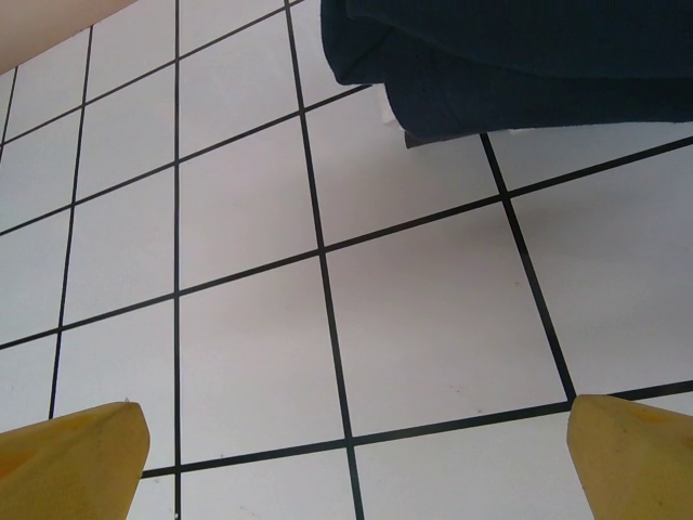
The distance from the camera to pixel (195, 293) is 10.3 in.
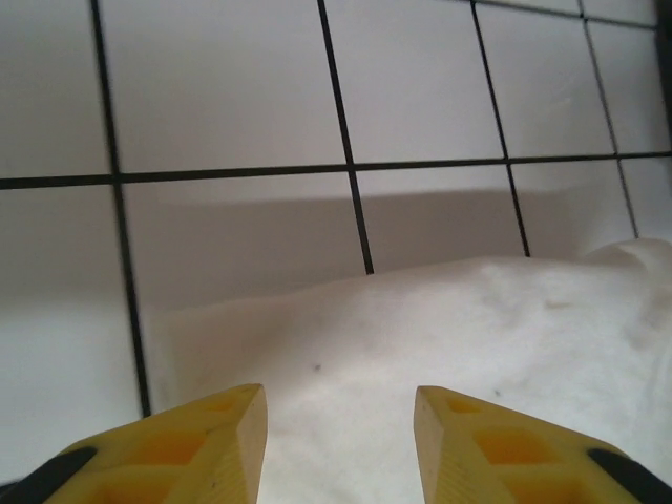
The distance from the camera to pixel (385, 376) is 5.4 in.
